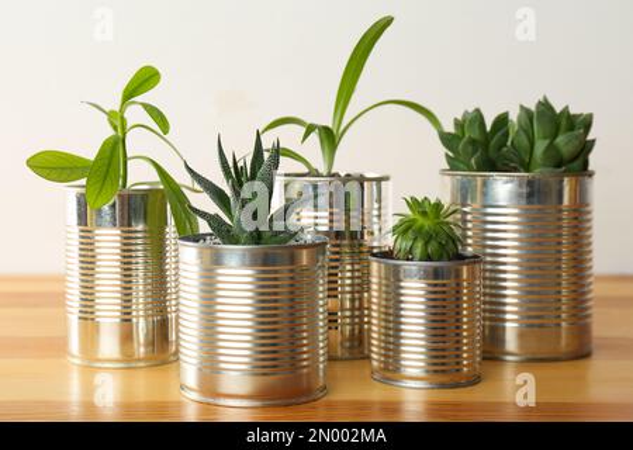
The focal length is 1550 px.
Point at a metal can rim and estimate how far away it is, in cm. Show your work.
Pixel: (518, 175)
Edge pixels: (440, 173), (594, 175)
Span in pixels = √((594 - 440)² + (175 - 173)²) = 154 px
Actual span ≈ 9.8 cm
Distance from the camera = focal length · actual span / span in pixels = 1550 · 9.8 / 154 = 98.6 cm
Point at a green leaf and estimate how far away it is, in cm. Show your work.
Pixel: (356, 69)
Edge pixels: (332, 130), (386, 16)
Span in pixels = √((386 - 332)² + (130 - 16)²) = 126 px
Actual span ≈ 8.2 cm
Distance from the camera = focal length · actual span / span in pixels = 1550 · 8.2 / 126 = 100.9 cm
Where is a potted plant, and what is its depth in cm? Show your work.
Pixel: (353, 210)
Edge pixels: (342, 356), (376, 21)
Span in pixels = √((376 - 342)² + (356 - 21)²) = 337 px
Actual span ≈ 21.7 cm
Distance from the camera = focal length · actual span / span in pixels = 1550 · 21.7 / 337 = 99.8 cm
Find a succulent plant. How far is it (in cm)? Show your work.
Pixel: (521, 141)
Edge pixels: (442, 144), (594, 139)
Span in pixels = √((594 - 442)² + (144 - 139)²) = 152 px
Actual span ≈ 9.9 cm
Distance from the camera = focal length · actual span / span in pixels = 1550 · 9.9 / 152 = 101.0 cm
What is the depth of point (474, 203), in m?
1.005
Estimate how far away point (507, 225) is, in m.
0.997
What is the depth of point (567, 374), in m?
0.975
